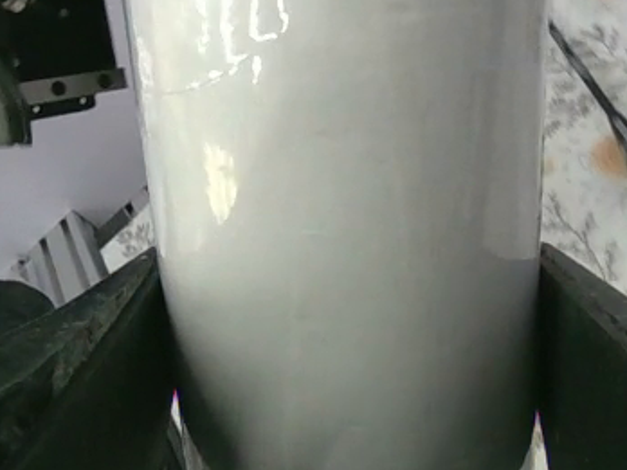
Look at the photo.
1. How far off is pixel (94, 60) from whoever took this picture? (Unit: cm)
Approximately 30.5 centimetres.
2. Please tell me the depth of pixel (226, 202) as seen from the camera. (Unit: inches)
I'd estimate 3.8 inches.
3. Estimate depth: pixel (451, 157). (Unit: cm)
Looks like 9.2 centimetres.
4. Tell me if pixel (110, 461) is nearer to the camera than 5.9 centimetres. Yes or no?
No
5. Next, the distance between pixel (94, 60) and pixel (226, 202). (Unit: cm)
It's about 23.1 centimetres.
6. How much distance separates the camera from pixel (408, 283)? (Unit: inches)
Depth: 3.8 inches.
